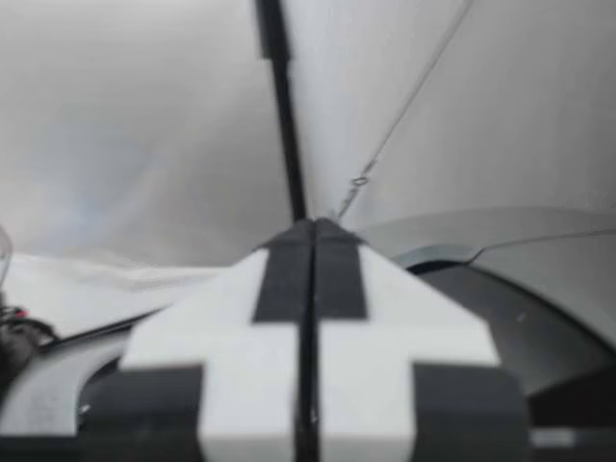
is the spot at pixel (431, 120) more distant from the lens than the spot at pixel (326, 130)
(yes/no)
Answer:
No.
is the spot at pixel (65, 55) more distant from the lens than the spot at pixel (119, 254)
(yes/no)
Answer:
No.
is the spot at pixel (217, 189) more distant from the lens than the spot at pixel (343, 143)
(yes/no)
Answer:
Yes.
